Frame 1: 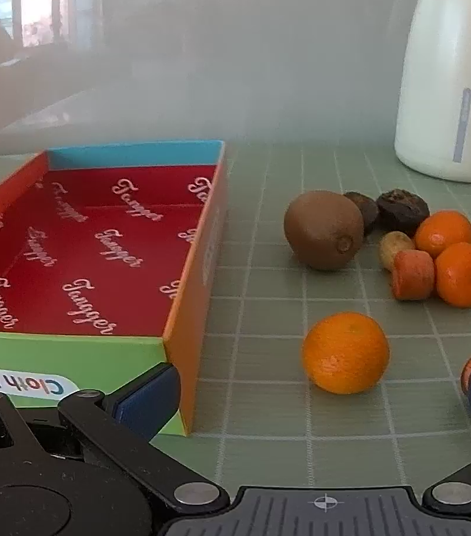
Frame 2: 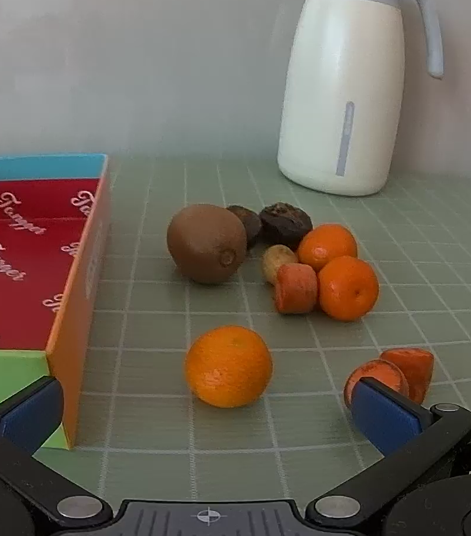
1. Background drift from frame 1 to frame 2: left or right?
Left.
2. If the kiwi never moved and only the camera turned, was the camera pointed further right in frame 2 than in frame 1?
Yes.
